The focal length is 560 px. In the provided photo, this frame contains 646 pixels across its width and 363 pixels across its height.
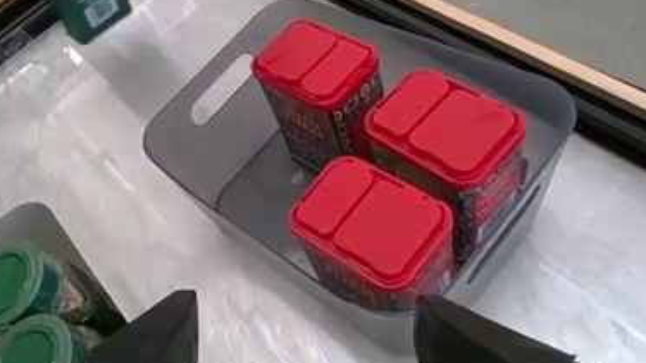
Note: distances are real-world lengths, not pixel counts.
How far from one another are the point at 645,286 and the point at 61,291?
289mm

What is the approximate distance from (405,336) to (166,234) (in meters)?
0.19

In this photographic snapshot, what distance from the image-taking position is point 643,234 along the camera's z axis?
1.033 ft

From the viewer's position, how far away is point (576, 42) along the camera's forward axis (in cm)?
149.4

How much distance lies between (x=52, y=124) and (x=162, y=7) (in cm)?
15.8

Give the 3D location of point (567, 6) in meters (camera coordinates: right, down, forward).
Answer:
(0.626, -0.452, 1.567)

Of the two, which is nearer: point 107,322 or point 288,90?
point 107,322

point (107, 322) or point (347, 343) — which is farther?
point (347, 343)

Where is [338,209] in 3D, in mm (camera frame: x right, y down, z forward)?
(6, 13, 254)

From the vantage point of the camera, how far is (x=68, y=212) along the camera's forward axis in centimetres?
41.6

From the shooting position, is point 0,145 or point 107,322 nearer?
point 107,322

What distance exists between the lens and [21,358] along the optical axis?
0.710ft

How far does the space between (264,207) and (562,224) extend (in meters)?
0.18

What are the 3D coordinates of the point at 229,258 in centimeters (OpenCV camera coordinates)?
(-6.2, 5.1, 36.1)

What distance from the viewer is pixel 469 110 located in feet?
0.89

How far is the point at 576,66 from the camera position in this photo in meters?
0.36

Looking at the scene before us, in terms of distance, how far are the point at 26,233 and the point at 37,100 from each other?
0.842 ft

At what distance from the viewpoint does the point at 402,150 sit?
0.27 m

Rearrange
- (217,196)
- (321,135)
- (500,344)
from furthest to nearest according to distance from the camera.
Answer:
(217,196), (321,135), (500,344)

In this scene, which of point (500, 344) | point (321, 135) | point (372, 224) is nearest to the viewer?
point (500, 344)

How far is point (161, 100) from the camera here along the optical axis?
18.32 inches

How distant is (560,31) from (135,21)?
127.5 cm

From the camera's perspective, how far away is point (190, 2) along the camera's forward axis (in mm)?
535
